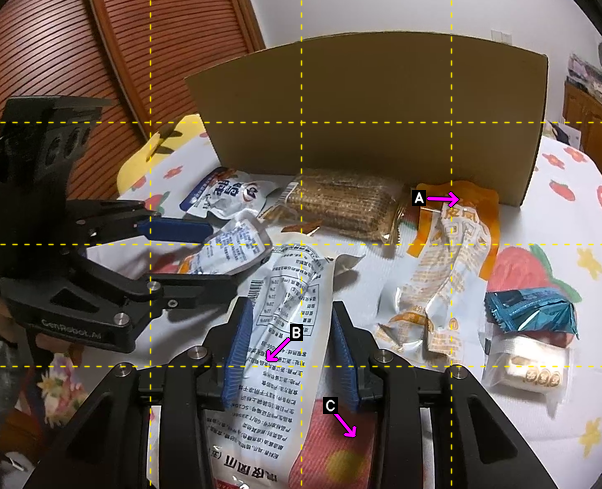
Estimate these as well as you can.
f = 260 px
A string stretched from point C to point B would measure 52 mm.
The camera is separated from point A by 149 mm.
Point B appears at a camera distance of 103 mm.
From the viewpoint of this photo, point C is 86 mm away.
